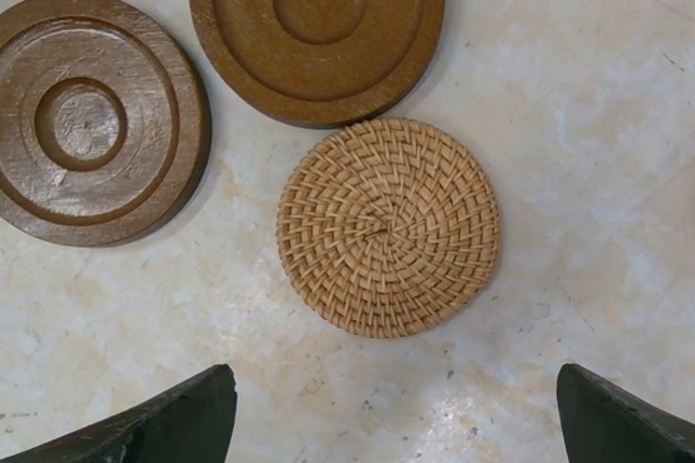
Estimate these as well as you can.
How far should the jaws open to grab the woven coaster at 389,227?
Approximately 10 centimeters.
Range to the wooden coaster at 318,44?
It's 24 centimeters away.
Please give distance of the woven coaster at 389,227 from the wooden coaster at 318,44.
It's about 9 centimeters.
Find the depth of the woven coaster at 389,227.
Approximately 24 centimeters.
